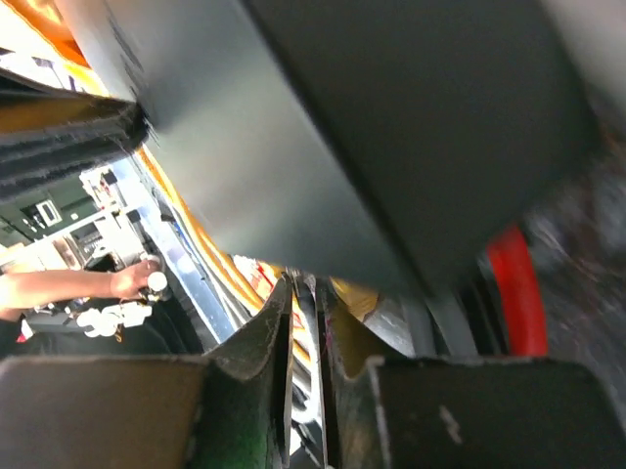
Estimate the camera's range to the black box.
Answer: approximately 4.5 cm
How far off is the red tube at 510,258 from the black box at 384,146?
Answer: approximately 3.6 cm
